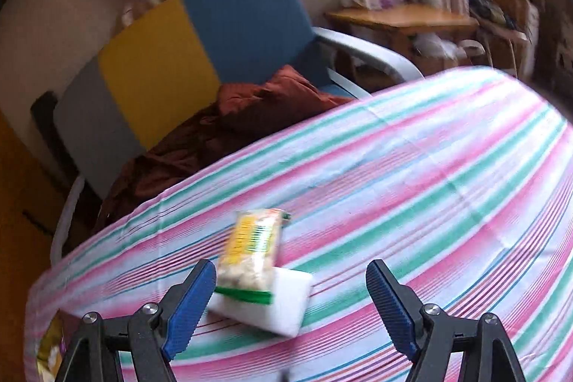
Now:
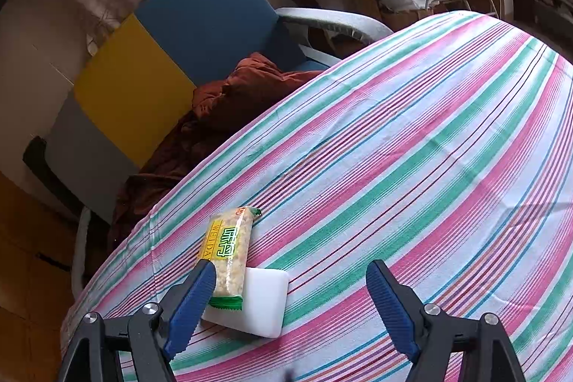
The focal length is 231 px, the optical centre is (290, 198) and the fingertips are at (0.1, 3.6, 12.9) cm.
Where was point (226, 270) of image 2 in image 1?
[256, 266]
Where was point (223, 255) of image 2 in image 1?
[255, 250]
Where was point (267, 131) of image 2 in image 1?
[301, 144]
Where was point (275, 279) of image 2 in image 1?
[302, 281]
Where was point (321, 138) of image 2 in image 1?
[354, 161]
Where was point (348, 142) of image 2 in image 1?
[379, 171]
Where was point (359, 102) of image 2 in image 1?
[391, 136]
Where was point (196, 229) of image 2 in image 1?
[216, 221]
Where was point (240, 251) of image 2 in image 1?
[272, 249]
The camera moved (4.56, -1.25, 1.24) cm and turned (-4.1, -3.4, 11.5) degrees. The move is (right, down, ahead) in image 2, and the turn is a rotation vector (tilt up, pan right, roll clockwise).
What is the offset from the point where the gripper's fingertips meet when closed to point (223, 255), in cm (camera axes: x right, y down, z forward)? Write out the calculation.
Match in image 1: (255, 250)
Lens distortion: small
Without the rotation = (255, 250) rotated by (4.1, 3.4, -11.5) degrees = (278, 237)
Disparity in x = 278 − 223 = 55 px
Pixels from centre = 278 − 290 = -12 px
Depth = (focal length × move right − pixels from centre × move ahead) ÷ disparity = (231 × 4.56 − (-12) × 1.24) ÷ 55 = (1053.36 − (-14.88)) ÷ 55 = 1068.24 ÷ 55 = 19.4 cm
Right of the camera ≈ -5.9 cm
Down from the camera ≈ 5.0 cm
Offset = (right, down, depth) − fingertips = (-5.9, 5.0, 19.4) − (0.1, 3.6, 12.9) = (-6.0, 1.4, 6.5) cm
Between the fingers? no
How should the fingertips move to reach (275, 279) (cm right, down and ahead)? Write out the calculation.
Match in image 1: (302, 281)
Lens distortion: small
Without the rotation = (302, 281) rotated by (4.1, 3.4, -11.5) degrees = (330, 258)
Disparity in x = 330 − 275 = 55 px
Pixels from centre = 330 − 290 = 40 px
Depth = (focal length × move right − pixels from centre × move ahead) ÷ disparity = (231 × 4.56 − 40 × 1.24) ÷ 55 = (1053.36 − 49.6) ÷ 55 = 1003.76 ÷ 55 = 18.3 cm
Right of the camera ≈ -1.3 cm
Down from the camera ≈ 6.7 cm
Offset = (right, down, depth) − fingertips = (-1.3, 6.7, 18.3) − (0.1, 3.6, 12.9) = (-1.4, 3.1, 5.4) cm
Between the fingers? no
